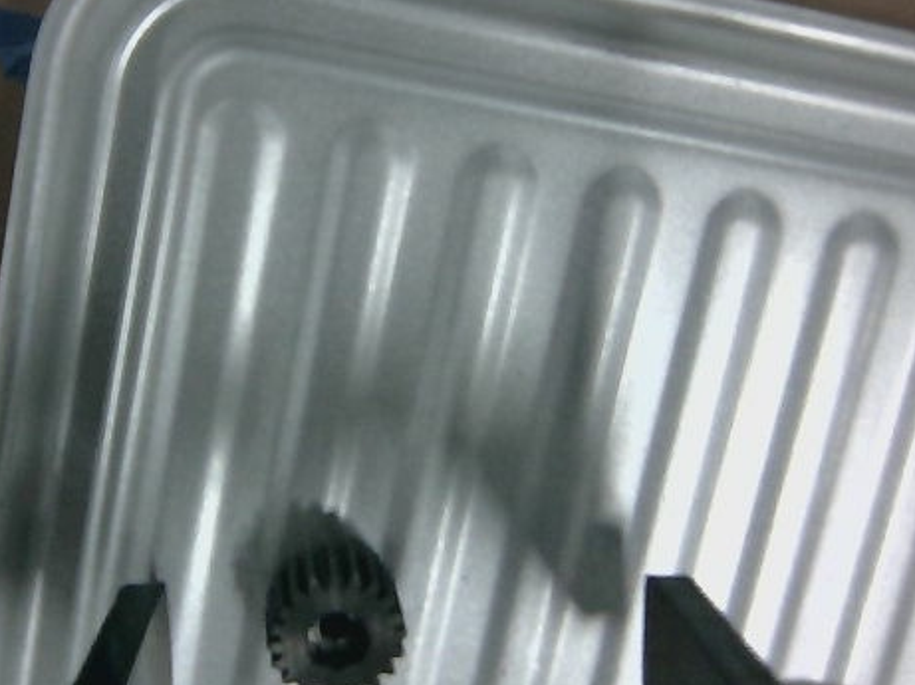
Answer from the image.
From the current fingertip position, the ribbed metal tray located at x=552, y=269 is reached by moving 0.023 m to the right, 0.061 m up and 0.008 m back.
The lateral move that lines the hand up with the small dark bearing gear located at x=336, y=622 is 0.011 m to the left.
